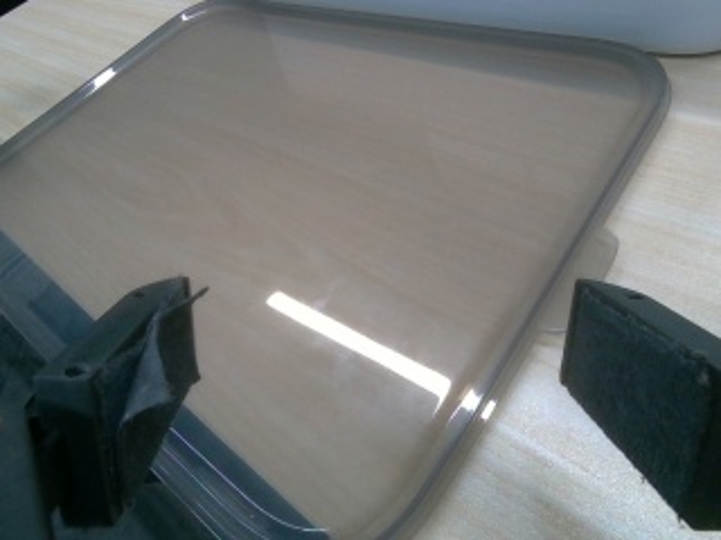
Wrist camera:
> depth from camera for pixel (593, 487)
I need it in centimeters.
12.6 cm
> Give the pixel coordinates of the lid.
(307, 169)
